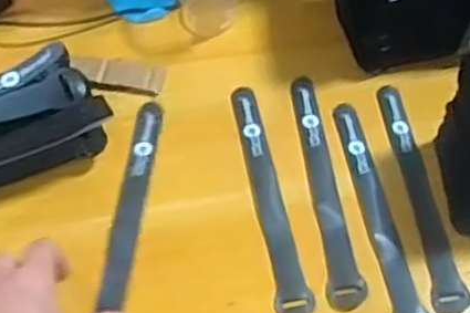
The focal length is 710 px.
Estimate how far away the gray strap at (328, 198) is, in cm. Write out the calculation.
Opposite edges: (309, 79), (350, 311)
Physical size ≈ 17.5 cm
Apparent size = √((350 - 309)² + (311 - 79)²) = 236 px
Distance = focal length × physical size / apparent size = 710 × 17.5 / 236 = 52.6 cm
